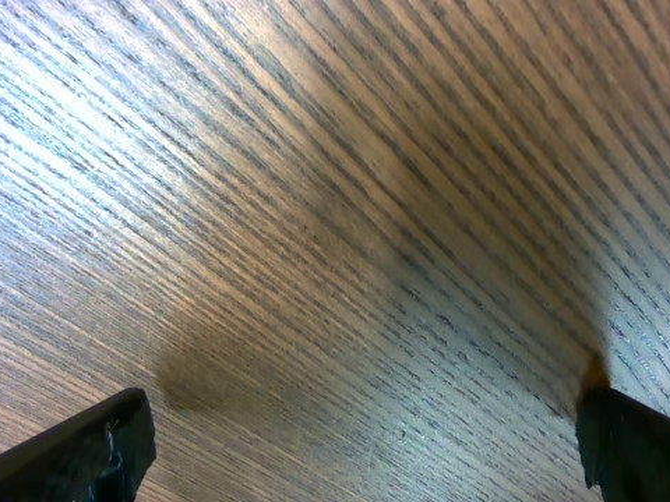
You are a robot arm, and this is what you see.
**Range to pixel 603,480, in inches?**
3.5 inches.

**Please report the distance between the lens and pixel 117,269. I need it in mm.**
92 millimetres.

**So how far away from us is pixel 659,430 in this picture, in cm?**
7.0 centimetres.

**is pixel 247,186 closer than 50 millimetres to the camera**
No.

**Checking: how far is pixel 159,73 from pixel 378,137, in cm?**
3.6 centimetres.

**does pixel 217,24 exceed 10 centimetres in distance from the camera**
No.

